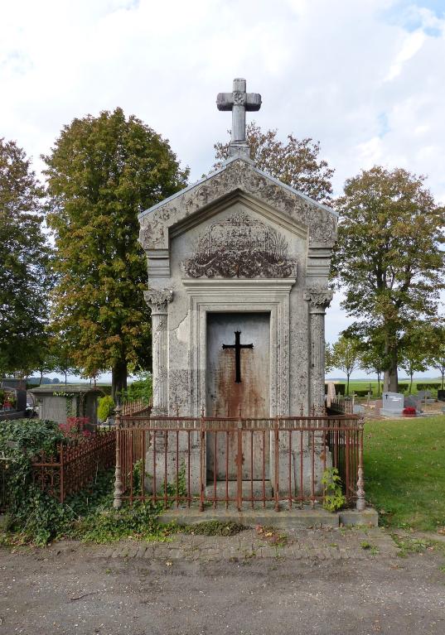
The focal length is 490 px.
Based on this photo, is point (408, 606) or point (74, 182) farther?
point (74, 182)

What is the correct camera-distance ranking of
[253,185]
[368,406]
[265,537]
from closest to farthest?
[265,537] → [253,185] → [368,406]

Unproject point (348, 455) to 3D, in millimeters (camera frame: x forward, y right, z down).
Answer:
(6527, 1675, 1840)

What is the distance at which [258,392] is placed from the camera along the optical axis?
726 cm

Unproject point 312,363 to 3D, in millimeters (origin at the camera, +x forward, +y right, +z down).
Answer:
(7023, 1293, 652)

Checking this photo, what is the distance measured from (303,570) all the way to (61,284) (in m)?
17.9

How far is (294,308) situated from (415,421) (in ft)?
42.8

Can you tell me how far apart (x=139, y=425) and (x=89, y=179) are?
52.4 feet

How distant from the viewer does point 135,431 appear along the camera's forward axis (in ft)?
22.6

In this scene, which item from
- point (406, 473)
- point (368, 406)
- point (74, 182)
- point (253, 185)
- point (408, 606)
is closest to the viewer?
point (408, 606)

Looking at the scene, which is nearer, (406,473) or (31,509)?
(31,509)

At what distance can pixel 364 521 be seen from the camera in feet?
20.0

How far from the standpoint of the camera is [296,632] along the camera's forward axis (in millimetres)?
3797

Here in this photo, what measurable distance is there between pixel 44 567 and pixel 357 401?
27.5m

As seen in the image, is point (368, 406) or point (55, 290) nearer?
point (55, 290)

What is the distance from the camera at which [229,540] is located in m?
5.66

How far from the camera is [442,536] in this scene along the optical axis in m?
5.88

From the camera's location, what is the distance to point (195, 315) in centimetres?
706

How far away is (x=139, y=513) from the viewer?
19.9ft

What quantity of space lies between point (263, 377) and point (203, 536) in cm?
241

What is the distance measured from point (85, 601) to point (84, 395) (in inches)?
299

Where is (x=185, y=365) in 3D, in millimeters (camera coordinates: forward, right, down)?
(7004, -532, 686)

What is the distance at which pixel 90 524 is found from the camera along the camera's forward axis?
590cm
